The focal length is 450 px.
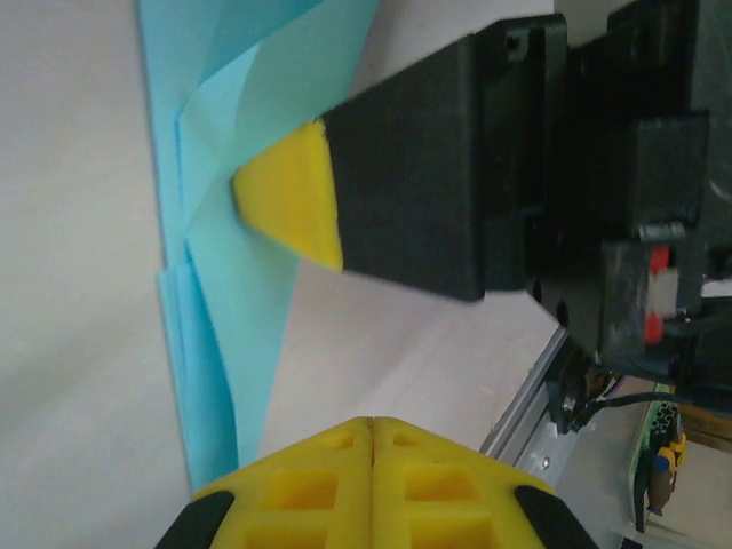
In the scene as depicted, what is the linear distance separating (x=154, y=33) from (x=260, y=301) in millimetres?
75

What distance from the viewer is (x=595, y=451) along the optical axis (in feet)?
1.592

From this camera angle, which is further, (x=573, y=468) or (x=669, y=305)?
(x=573, y=468)

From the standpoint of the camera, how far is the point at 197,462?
128 mm

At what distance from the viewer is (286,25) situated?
0.131 metres

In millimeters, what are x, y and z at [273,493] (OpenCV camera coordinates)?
(-14, 32, 66)

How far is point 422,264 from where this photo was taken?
0.340 feet

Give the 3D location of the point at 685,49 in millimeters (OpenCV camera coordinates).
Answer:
(52, -36, 72)

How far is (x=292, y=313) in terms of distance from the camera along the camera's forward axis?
0.148 m

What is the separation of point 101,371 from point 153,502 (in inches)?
1.64

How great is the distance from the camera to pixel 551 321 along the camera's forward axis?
1.078 feet

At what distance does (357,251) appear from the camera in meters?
0.104

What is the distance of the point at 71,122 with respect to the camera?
0.096 meters

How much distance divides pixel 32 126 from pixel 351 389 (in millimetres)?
129

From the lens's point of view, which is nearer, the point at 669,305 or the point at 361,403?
the point at 669,305

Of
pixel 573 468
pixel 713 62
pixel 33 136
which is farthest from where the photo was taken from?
pixel 573 468

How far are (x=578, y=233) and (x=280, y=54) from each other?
0.097 metres

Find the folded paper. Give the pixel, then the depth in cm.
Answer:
[219,297], 12.7 cm
